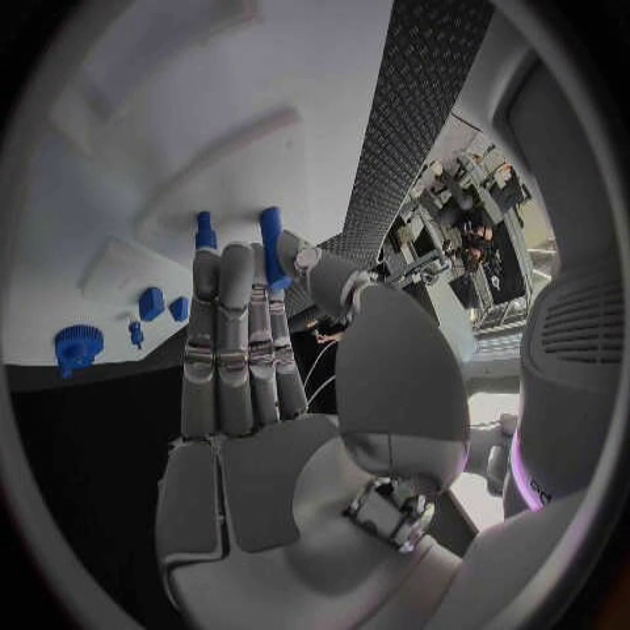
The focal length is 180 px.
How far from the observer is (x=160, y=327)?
186 millimetres

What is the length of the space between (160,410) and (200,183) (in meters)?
0.87

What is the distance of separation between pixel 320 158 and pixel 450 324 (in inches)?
136.04

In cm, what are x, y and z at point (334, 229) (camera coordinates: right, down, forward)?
(3.0, -8.6, 21.1)

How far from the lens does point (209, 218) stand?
0.294 feet

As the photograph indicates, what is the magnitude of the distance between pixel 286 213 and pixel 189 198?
0.08m

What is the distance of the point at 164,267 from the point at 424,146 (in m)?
0.26

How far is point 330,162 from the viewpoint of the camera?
11.0cm

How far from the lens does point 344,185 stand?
0.468 feet

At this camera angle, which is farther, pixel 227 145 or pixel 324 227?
pixel 324 227

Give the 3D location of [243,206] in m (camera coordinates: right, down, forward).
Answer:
(-0.045, -0.058, 0.105)

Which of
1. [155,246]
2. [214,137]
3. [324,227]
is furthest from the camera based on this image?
[324,227]

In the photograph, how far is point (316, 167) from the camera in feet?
0.36

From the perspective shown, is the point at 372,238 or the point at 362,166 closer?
the point at 362,166

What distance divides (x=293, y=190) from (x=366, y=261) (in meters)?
0.38

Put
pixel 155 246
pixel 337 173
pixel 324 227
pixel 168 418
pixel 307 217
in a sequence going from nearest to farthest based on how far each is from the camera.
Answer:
pixel 155 246
pixel 337 173
pixel 307 217
pixel 324 227
pixel 168 418

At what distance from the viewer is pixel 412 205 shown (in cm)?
103.0

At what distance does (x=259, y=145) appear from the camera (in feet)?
0.24

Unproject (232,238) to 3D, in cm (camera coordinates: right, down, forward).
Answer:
(-6.1, -4.8, 12.6)

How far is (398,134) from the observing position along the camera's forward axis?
4.27 inches

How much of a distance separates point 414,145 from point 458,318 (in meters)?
3.47

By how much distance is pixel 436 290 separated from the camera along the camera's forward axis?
252.4cm

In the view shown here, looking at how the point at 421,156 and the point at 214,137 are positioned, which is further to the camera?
the point at 421,156
